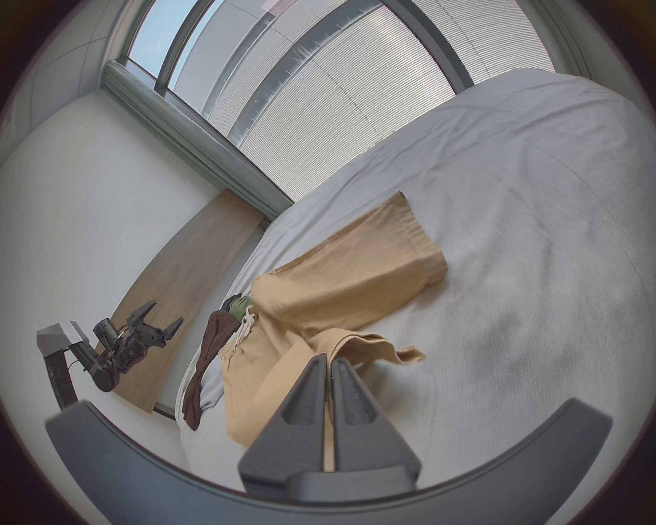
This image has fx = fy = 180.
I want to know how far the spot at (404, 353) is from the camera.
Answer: approx. 122mm
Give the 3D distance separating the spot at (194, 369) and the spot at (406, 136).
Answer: approx. 1259mm
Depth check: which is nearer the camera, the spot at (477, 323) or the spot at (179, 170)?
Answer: the spot at (477, 323)
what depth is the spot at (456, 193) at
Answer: approx. 225mm
